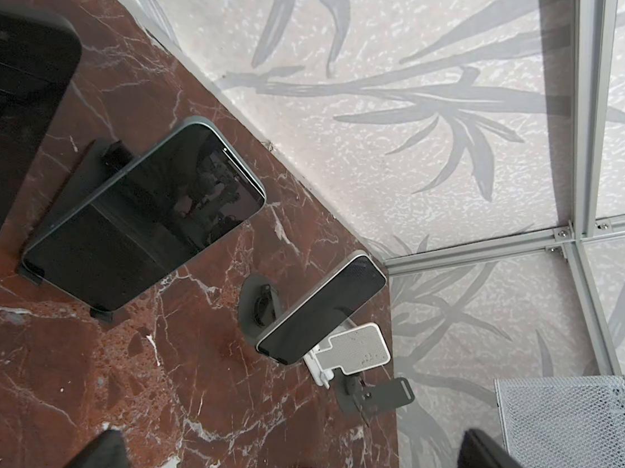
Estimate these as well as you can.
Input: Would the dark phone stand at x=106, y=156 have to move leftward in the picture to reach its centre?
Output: no
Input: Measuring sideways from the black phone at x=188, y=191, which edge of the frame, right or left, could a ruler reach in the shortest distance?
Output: left
